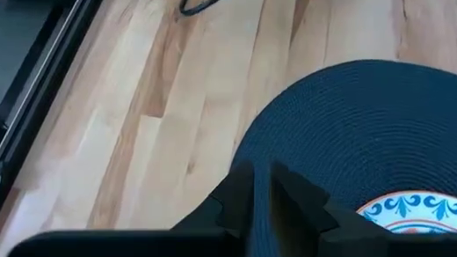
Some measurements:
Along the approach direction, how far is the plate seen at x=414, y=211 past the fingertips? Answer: 0.134 metres.
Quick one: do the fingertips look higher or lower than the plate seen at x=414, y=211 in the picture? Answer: Higher.
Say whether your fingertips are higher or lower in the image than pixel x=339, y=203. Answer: Higher.
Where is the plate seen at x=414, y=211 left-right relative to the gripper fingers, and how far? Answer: Right: 0.165 metres.
